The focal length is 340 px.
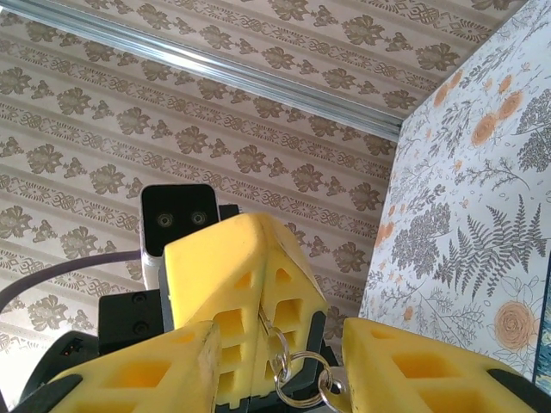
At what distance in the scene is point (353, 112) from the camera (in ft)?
2.546

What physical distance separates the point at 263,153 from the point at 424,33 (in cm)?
38.4

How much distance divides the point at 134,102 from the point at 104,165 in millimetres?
159

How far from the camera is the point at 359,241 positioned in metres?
0.738

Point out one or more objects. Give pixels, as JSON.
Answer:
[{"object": "key ring", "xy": [286, 370]}]

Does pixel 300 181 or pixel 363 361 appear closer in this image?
pixel 363 361

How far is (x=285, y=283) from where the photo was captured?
0.103 m

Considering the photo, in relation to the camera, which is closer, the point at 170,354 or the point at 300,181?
the point at 170,354

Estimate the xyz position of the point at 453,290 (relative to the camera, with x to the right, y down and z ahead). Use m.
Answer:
(0.193, 0.093, 0.368)

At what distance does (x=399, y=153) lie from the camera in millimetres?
676

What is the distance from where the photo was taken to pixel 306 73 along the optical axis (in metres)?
0.727

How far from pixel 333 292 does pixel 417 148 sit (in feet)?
1.092

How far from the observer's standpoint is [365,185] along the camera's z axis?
2.516ft

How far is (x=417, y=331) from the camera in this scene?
1.348ft

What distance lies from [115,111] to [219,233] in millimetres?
761

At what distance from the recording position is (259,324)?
0.105 metres

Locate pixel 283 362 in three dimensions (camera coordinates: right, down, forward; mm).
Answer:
(2, 52, 112)

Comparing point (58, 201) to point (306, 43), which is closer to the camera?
point (306, 43)
